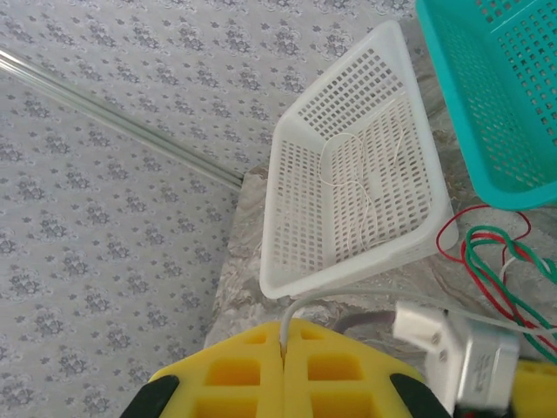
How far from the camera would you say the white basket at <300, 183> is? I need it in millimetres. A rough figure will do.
567 mm
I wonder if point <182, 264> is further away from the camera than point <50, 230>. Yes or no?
Yes
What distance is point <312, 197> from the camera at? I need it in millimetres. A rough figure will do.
563 mm
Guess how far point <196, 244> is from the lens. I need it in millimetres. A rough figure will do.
861 mm
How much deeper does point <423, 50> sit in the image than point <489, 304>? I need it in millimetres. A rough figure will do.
217 mm
